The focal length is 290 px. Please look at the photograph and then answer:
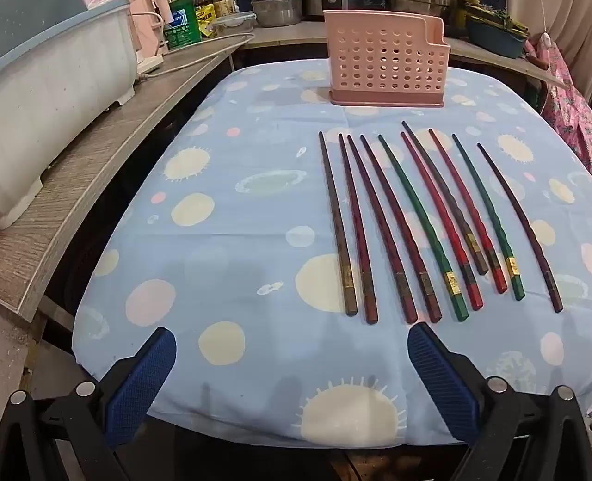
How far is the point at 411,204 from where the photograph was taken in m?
0.254

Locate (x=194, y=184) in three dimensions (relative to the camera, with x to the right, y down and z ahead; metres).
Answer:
(-0.116, -0.065, 0.308)

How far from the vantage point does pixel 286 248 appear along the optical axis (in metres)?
0.238

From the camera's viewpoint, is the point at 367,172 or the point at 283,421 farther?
the point at 367,172

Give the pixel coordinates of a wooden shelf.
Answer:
(71, 183)

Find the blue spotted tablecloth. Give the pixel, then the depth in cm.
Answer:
(219, 239), 25.2 cm

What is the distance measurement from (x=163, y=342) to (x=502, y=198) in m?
0.326

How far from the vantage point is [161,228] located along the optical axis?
0.269 m

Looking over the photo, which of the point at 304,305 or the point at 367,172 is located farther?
the point at 367,172

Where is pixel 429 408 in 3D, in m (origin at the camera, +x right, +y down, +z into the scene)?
(0.087, 0.109, 0.146)

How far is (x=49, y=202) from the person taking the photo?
0.226 m

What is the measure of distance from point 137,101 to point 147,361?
1.475 feet

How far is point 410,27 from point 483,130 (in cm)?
18.0

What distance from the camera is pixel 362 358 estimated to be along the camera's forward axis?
174mm

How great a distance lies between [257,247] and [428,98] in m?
0.358

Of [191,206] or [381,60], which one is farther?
[381,60]

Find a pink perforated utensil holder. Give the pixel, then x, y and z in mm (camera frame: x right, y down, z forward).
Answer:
[385, 63], at (129, -250, 332)

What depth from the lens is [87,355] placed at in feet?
0.607

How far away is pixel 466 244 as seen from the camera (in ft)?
0.718

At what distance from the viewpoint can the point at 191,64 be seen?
0.459 meters
